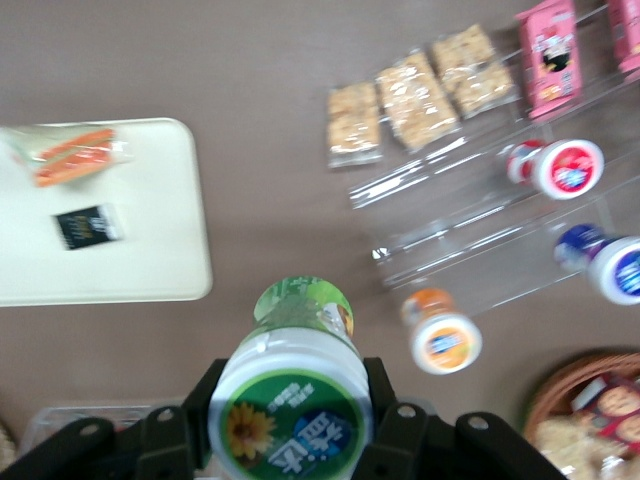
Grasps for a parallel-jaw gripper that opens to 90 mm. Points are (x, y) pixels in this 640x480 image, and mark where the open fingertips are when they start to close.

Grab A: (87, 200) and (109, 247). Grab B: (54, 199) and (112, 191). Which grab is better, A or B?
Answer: A

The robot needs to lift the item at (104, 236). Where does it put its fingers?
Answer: [[81, 201], [100, 249]]

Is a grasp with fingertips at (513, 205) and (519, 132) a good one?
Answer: No

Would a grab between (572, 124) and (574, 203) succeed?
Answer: Yes

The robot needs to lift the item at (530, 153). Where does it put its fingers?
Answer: [[544, 205], [564, 130]]

